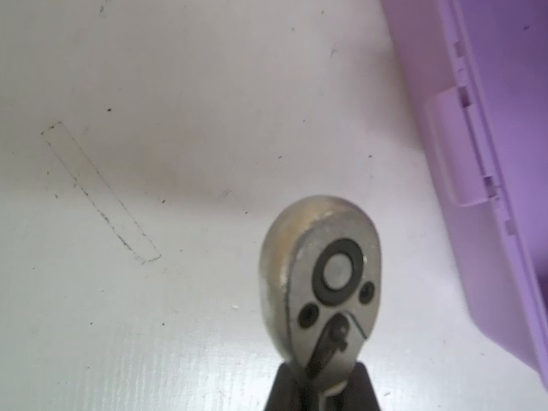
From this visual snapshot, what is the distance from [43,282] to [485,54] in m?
0.302

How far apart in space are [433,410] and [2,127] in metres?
0.302

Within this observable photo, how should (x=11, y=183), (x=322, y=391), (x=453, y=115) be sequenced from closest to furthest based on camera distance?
(x=322, y=391) → (x=453, y=115) → (x=11, y=183)

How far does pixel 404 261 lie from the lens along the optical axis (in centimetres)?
21.5

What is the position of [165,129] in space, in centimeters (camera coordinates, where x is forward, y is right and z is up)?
(21.0, -6.2, 4.2)

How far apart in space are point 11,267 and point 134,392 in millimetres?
93

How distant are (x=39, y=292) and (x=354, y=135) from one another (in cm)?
19.8

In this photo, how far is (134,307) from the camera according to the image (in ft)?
0.691

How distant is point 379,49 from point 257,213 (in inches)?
5.02

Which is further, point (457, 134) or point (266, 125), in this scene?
point (266, 125)

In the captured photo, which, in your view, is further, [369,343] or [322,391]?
[369,343]

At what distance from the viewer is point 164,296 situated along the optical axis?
0.692 feet

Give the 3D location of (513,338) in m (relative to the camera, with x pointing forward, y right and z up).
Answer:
(0.167, 0.127, -0.066)

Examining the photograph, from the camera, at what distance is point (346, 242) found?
7.4 centimetres

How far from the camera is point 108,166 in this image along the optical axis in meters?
0.209

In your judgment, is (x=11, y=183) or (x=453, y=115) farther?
(x=11, y=183)

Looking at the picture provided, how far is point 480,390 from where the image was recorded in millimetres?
217

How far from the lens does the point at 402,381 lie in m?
0.216

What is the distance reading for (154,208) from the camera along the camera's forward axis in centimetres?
21.0

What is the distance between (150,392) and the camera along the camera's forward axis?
0.694 ft

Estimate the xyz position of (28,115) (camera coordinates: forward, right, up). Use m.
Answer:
(0.208, -0.133, 0.047)

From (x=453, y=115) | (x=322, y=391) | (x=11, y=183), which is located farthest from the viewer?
(x=11, y=183)
